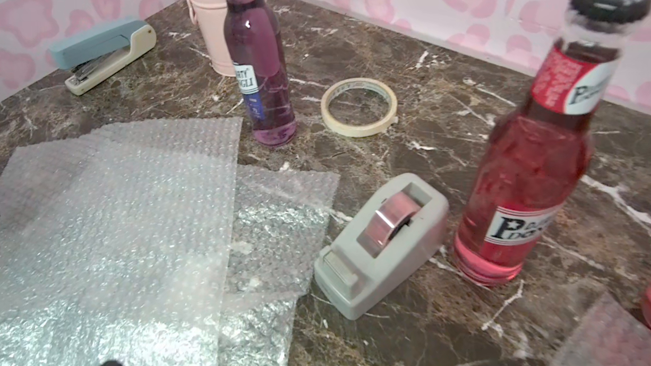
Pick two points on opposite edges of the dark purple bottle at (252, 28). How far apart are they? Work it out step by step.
True size ≈ 5.0 cm
Opposite edges: (225, 36), (278, 21)
Apparent size = √((278 - 225)² + (36 - 21)²) = 55 px
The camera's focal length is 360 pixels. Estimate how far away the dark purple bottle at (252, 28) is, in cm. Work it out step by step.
Depth = focal length · true size / apparent size = 360 · 5.0 / 55 = 32.7 cm
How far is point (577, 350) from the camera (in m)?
0.246
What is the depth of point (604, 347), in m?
0.244
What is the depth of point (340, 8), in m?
0.633
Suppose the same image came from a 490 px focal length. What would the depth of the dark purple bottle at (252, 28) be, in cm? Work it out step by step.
Depth = focal length · true size / apparent size = 490 · 5.0 / 55 = 44.5 cm
